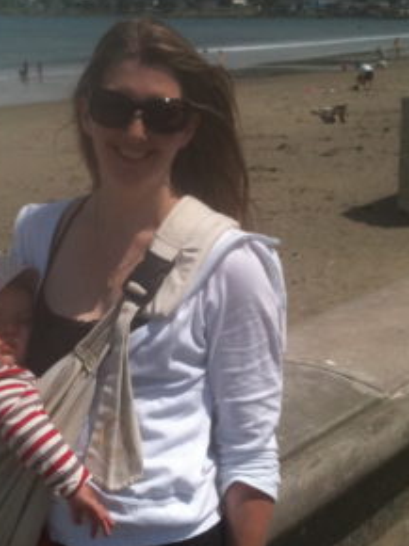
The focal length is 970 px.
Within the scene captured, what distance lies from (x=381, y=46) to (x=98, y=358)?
65220mm

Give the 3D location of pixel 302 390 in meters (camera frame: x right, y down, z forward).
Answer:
(0.33, 0.39, 3.31)

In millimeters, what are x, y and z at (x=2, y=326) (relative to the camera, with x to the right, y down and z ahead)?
(-371, 99, 1777)

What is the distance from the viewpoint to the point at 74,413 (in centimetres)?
167

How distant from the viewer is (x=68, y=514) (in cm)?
170

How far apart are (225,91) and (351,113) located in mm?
20239

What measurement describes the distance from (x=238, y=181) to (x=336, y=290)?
5.29 metres

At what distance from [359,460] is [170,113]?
1.60m

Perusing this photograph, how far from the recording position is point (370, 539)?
337 cm

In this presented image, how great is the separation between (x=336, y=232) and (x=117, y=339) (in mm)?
7755

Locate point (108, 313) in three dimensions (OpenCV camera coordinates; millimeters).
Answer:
(-169, 71, 1703)

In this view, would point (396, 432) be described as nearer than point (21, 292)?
No

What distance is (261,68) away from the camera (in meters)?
43.3

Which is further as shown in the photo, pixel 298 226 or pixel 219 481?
pixel 298 226

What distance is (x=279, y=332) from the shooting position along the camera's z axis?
68.8 inches

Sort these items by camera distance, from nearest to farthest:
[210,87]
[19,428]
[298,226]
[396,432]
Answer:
[19,428], [210,87], [396,432], [298,226]

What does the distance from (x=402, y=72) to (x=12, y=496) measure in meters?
38.3

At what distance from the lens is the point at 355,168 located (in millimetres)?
13045

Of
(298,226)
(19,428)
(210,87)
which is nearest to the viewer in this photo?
(19,428)

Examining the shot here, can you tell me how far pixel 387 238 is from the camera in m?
8.98

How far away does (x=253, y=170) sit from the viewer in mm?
13327

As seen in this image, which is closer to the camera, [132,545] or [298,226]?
[132,545]

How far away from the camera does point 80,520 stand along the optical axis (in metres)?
1.66
